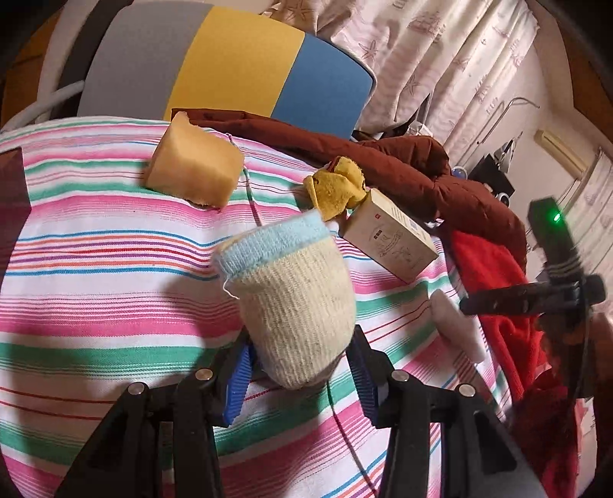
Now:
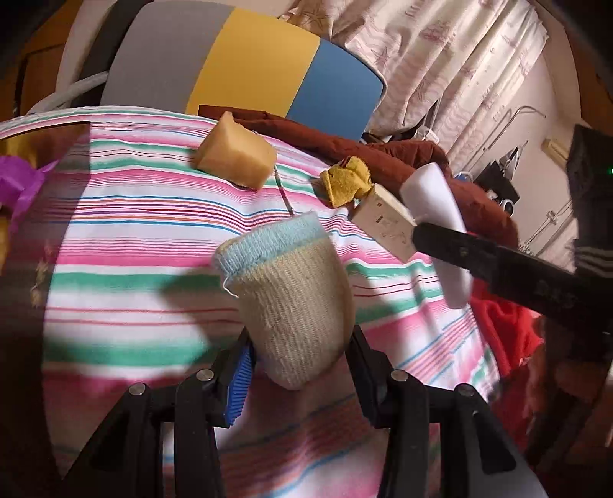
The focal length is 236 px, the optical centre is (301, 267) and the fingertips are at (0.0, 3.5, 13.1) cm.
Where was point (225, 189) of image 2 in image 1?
[180, 211]
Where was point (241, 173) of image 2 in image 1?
[198, 189]
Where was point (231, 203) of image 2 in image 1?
[185, 230]
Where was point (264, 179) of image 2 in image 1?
[228, 194]
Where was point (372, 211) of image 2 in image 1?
[369, 224]
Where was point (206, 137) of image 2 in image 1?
[157, 146]
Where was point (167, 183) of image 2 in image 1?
[109, 211]
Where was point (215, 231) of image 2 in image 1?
[157, 276]
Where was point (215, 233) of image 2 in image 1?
[157, 279]
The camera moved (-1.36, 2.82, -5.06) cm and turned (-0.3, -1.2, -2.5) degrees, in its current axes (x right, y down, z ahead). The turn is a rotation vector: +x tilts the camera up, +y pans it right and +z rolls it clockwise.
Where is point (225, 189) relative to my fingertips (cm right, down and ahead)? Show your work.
In image 1: (180, 211)
Lens distortion: too large to triangulate
Depth ≈ 20.9 cm
Right of the camera ≈ -7.3 cm
Down from the camera ≈ -7.5 cm
Offset = (right, down, depth) - fingertips = (-7.3, -7.5, 20.9) - (0.0, 3.5, 13.1) = (-7.3, -11.0, 7.8) cm
Is that point where the fingertips would close? no
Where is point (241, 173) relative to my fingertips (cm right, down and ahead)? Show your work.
In image 1: (198, 189)
Lens distortion: too large to triangulate
Depth ≈ 21.2 cm
Right of the camera ≈ -5.8 cm
Down from the camera ≈ -9.2 cm
Offset = (right, down, depth) - fingertips = (-5.8, -9.2, 21.2) - (0.0, 3.5, 13.1) = (-5.8, -12.7, 8.1) cm
Is that point where the fingertips would close? no
